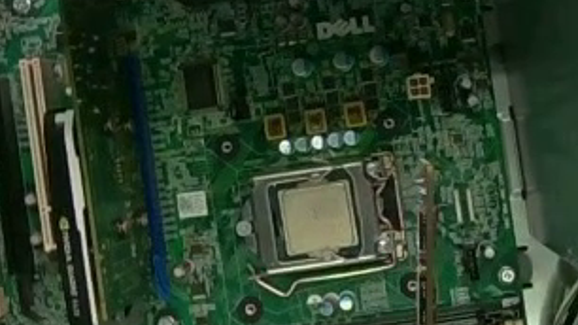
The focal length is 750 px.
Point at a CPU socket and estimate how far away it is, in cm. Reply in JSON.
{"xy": [329, 220], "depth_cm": 33.8}
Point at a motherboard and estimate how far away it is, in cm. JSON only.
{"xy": [223, 186], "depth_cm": 34.4}
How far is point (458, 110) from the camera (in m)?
0.34
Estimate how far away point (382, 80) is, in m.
0.34
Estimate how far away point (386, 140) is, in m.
0.34
